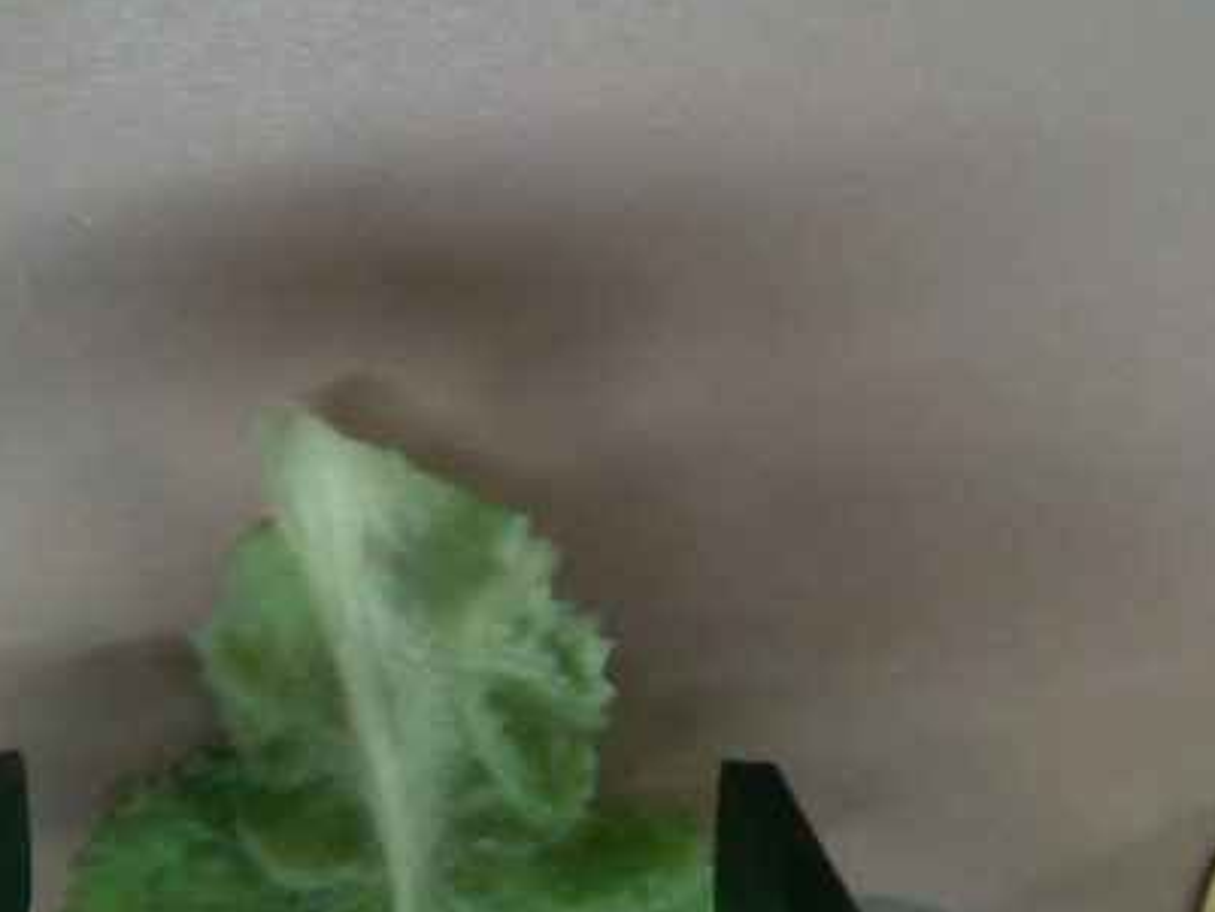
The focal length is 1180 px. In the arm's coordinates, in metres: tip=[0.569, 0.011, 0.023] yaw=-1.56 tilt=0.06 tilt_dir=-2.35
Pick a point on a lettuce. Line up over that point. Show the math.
Lettuce: at (371, 895)
Where the gripper would land: (385, 767)
Gap right in the picture ≈ -0.003 m
Gap up in the picture ≈ -0.024 m
Picture right, in the arm's axes = (cos(yaw), sin(yaw)) = (cos(-1.56), sin(-1.56)) = (0.011, -1.000)
Picture up, in the arm's axes = (-sin(yaw), cos(yaw)) = (1.000, 0.011)
Move = gap right × picture right + gap up × picture up = -0.003 × (0.011, -1.000) + (-0.024) × (1.000, 0.011) = (-0.024, 0.003) m
New position = tip + move = (0.569, 0.011) + (-0.024, 0.003) = (0.545, 0.014) m
Distance to move = √((-0.024)² + 0.003²) = 0.024 m
Lined up before the move (within 0.02 m)? 0.024 ≥ 0.02, so no
